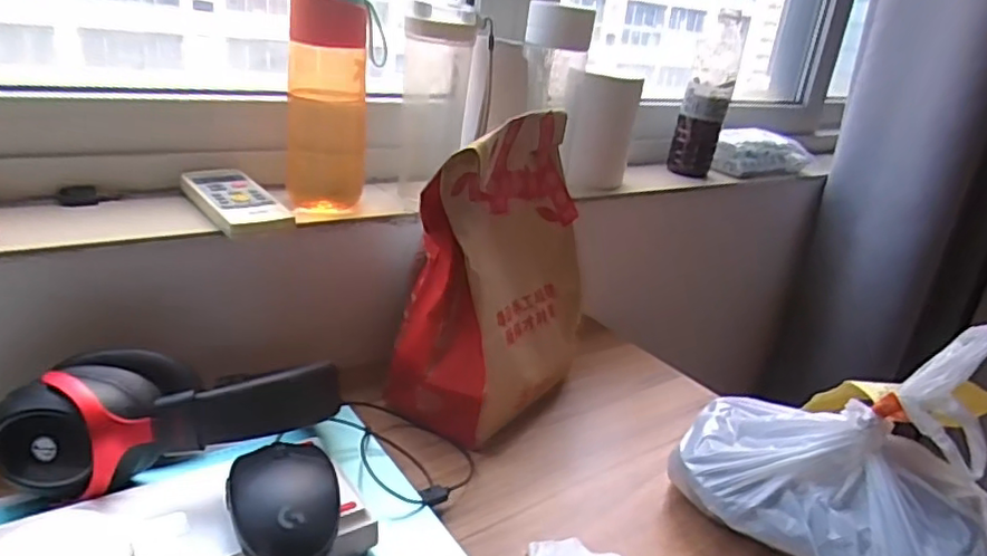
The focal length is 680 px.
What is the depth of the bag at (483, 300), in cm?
62.8
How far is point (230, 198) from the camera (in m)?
0.58
